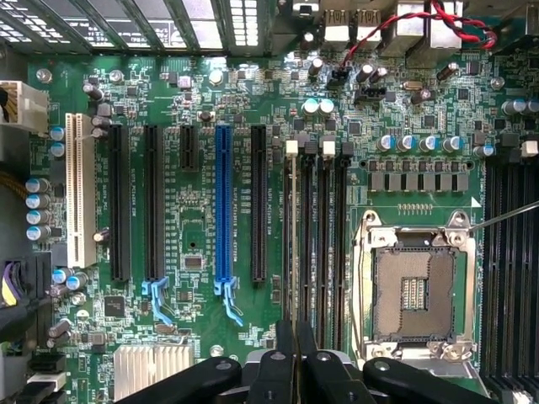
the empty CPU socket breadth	4.9 cm.
